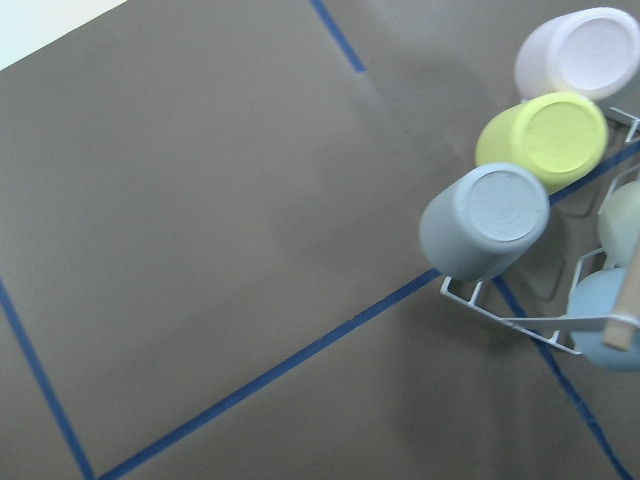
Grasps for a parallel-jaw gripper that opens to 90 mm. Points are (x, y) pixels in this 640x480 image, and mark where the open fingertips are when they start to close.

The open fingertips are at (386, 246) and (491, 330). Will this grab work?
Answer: No

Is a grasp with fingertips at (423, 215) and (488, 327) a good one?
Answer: No

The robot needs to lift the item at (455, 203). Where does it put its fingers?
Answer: [[444, 173], [517, 278]]

